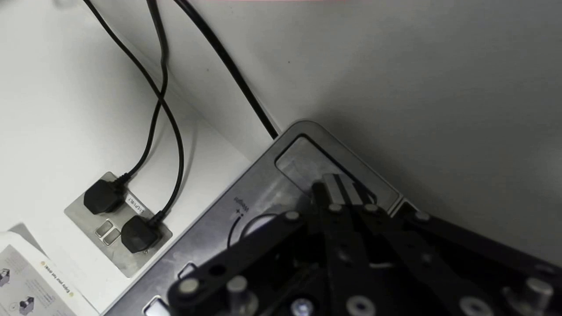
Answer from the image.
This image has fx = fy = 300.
Looking through the camera, the surface at x=490, y=202 is about 0.16 m away.
In camera coordinates, the rectangular button at x=305, y=160 has a depth of 0.18 m.
The segment joining the surface at x=199, y=174 and the rectangular button at x=305, y=160 has a length of 0.34 m.
The camera sees the surface at x=255, y=58 at a depth of 0.22 m.
Between the surface at x=255, y=58 and the surface at x=280, y=38, the distance is 0.04 m.
